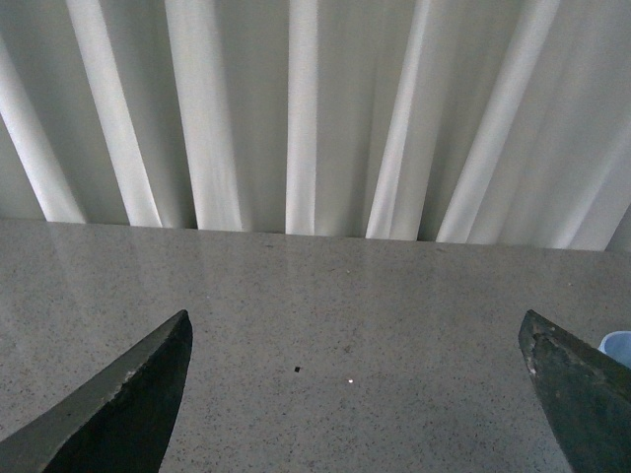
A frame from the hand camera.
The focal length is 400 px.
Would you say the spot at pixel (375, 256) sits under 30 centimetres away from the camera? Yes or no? No.
